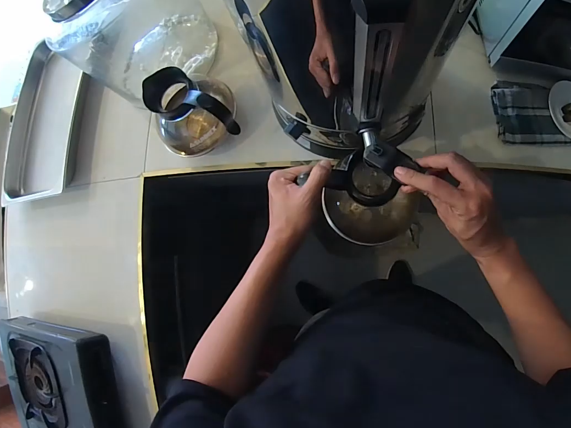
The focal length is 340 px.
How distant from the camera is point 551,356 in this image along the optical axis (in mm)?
289

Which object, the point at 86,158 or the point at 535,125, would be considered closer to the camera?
the point at 535,125

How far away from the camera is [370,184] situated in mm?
574

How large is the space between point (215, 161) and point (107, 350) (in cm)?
48.4

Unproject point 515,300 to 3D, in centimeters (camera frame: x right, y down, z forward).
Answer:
(27.8, 10.4, 33.2)

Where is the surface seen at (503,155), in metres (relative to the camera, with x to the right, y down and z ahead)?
(0.426, -0.127, 0.566)

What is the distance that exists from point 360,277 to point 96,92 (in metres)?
1.26

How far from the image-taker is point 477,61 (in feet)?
1.99

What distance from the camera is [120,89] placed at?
73.1cm

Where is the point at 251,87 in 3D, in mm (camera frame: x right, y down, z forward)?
(-77, -262, 665)

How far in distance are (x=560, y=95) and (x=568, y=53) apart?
12.5cm

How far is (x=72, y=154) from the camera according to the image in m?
0.75

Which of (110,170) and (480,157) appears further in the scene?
(110,170)

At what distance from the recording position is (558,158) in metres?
0.54

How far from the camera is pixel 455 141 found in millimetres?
584

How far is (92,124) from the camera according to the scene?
2.439ft

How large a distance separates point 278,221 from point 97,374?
553 mm

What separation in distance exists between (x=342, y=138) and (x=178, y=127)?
12.01 inches

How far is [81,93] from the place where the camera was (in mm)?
753

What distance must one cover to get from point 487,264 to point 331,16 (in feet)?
1.11
